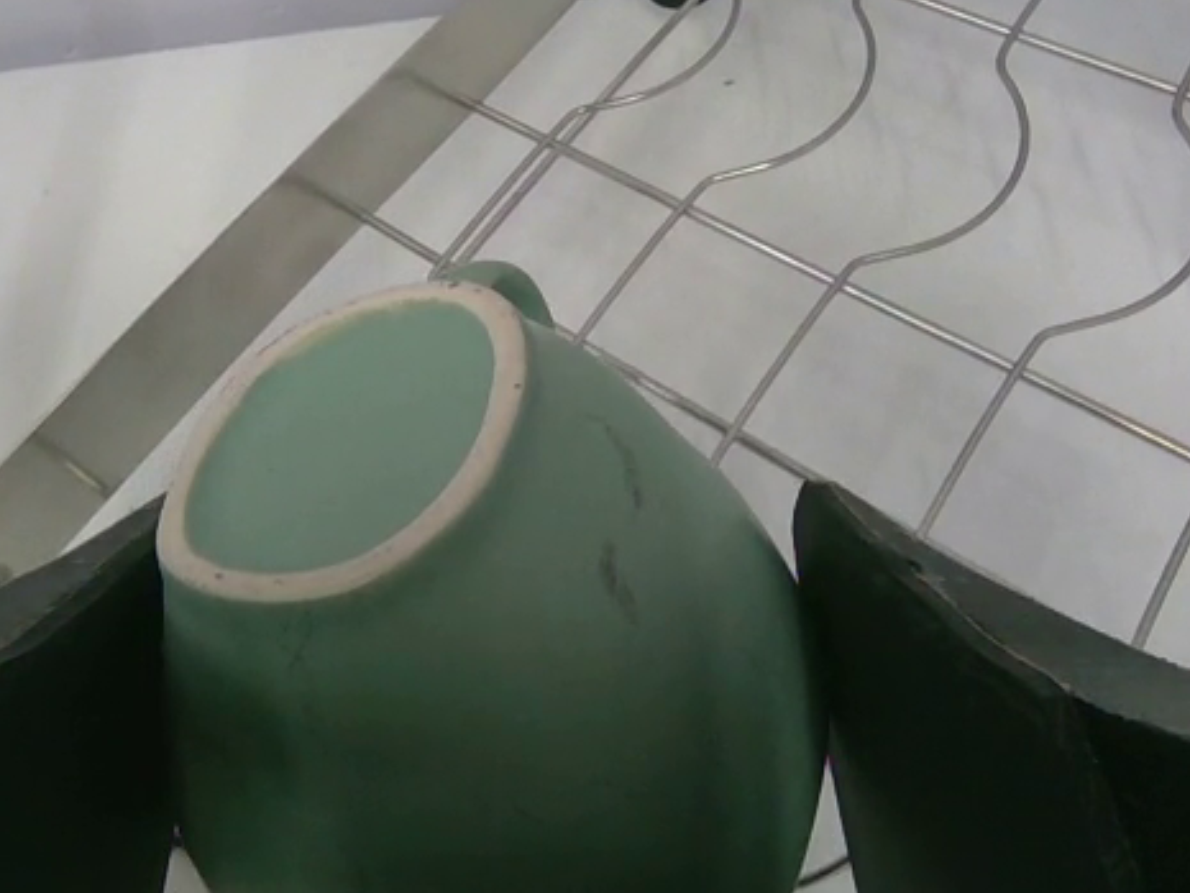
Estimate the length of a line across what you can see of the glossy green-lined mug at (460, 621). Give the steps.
Real size ≈ 7.0 cm
Edges: (167, 621), (799, 621)
Size in the image = 799 − 167 = 632 px
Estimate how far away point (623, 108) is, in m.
0.30
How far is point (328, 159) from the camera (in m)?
0.22
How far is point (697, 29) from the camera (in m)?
0.32
